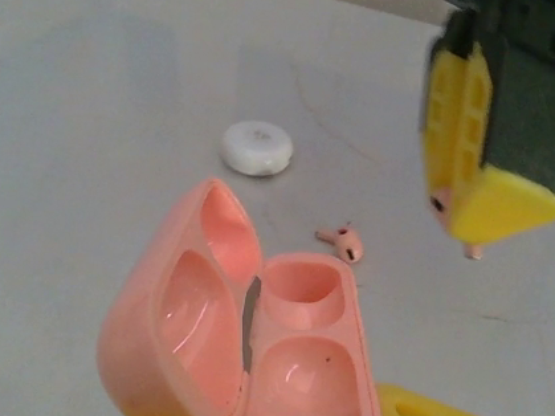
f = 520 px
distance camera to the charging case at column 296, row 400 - 0.076 meters
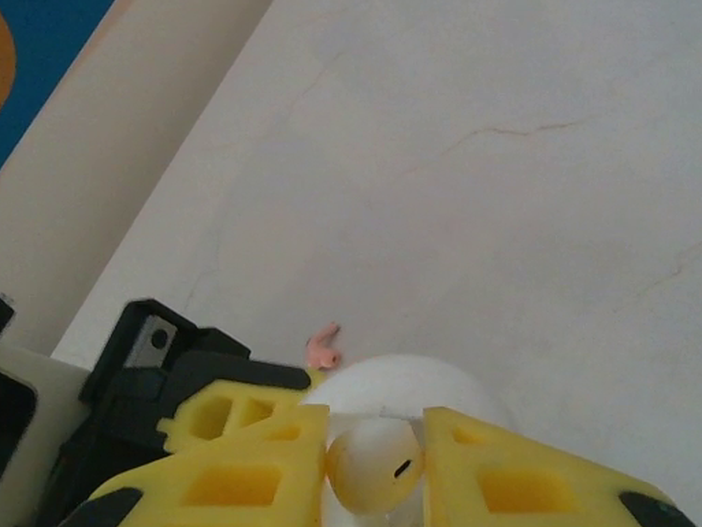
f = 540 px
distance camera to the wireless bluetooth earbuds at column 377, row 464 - 0.082 meters
